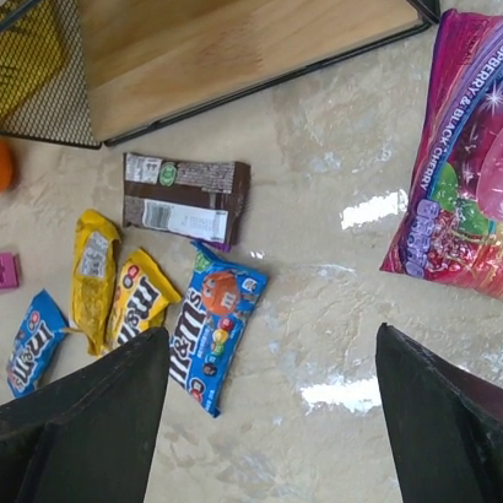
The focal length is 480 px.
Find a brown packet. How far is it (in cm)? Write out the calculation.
Pixel: (187, 198)
Edges: (181, 235), (187, 161)
Size in the image = √((187 − 181)² + (235 − 161)²) = 74 px
True size ≈ 5.4 cm
Distance = focal length × true size / size in the image = 480 × 5.4 / 74 = 35.0 cm
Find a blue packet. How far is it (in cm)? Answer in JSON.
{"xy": [225, 290], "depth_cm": 33.4}
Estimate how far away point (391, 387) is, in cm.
12.8
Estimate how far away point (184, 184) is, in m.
0.35
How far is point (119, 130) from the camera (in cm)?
38.7
